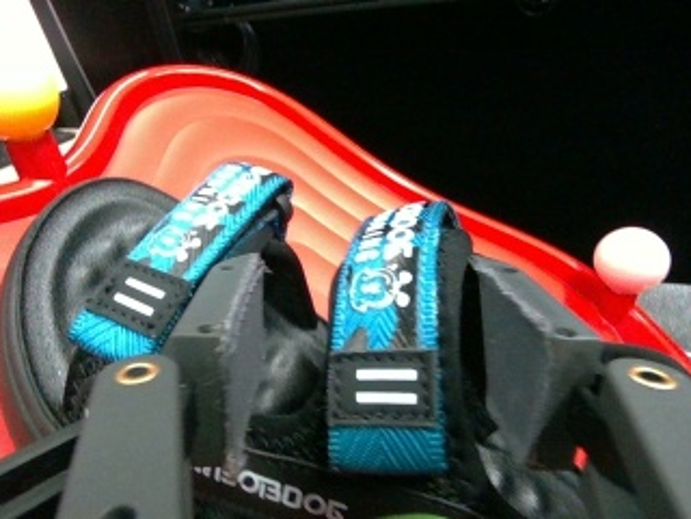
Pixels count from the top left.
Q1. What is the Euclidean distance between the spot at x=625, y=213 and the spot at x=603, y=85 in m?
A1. 0.38 m

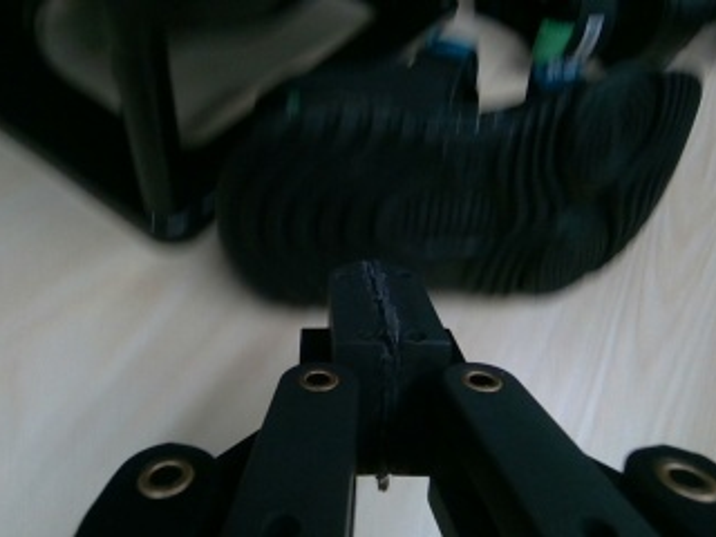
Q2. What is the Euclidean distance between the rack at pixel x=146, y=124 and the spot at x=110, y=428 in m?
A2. 0.10 m

